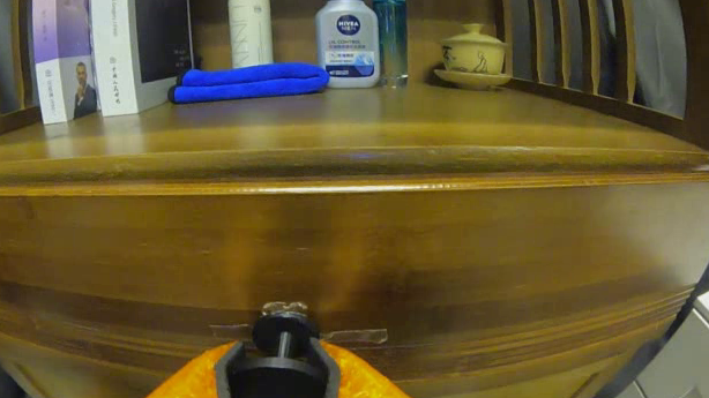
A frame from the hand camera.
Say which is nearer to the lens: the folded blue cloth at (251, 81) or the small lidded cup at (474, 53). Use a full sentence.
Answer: Of the small lidded cup at (474, 53) and the folded blue cloth at (251, 81), the one nearer the lens is the folded blue cloth.
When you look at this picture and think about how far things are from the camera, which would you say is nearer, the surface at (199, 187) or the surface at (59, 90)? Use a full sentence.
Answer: The surface at (199, 187) and the surface at (59, 90) differ in depth, and the closer of them is the surface at (199, 187).
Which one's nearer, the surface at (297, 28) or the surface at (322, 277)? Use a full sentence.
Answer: Between the surface at (297, 28) and the surface at (322, 277), the one that comes first in depth is the surface at (322, 277).
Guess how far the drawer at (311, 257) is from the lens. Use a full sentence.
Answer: The drawer at (311, 257) lies at roughly 5.8 inches from the camera.
